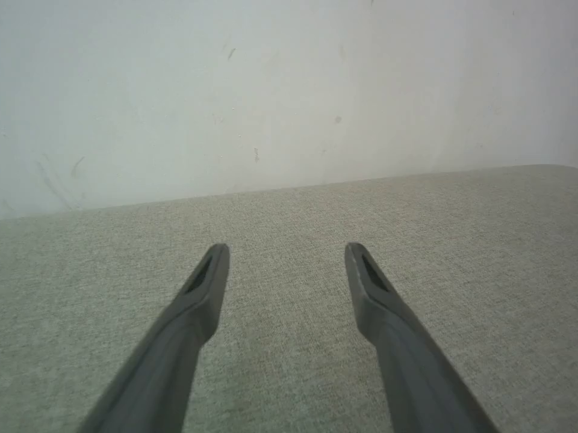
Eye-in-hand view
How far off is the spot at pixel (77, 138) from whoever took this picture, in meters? It's 0.346 meters away.
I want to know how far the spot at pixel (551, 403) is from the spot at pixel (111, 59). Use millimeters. It comes to 446 millimeters.
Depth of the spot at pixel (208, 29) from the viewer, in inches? I'd estimate 13.0 inches.
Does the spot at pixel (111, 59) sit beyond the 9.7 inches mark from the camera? yes
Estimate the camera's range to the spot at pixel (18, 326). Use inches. I'd estimate 6.5 inches.
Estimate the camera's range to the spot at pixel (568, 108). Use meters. 0.595 meters or so.
